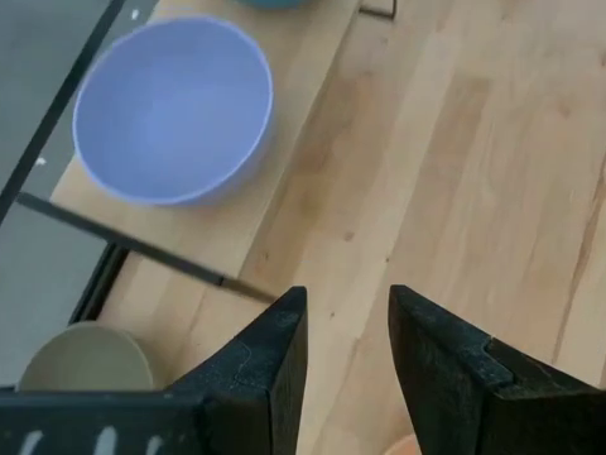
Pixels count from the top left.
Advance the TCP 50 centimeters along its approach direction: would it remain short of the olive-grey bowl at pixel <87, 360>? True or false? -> False.
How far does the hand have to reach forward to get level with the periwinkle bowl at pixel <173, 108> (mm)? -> 256 millimeters.
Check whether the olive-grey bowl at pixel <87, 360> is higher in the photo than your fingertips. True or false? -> False.
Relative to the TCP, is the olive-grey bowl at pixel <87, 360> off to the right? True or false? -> False.
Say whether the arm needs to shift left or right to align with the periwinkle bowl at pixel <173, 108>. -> Left.
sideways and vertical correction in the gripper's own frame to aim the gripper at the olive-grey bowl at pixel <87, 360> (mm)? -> 261 millimeters left / 226 millimeters down.
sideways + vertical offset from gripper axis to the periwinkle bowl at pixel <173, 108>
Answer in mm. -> 131 millimeters left / 36 millimeters up.
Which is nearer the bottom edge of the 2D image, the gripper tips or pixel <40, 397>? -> Pixel <40, 397>.
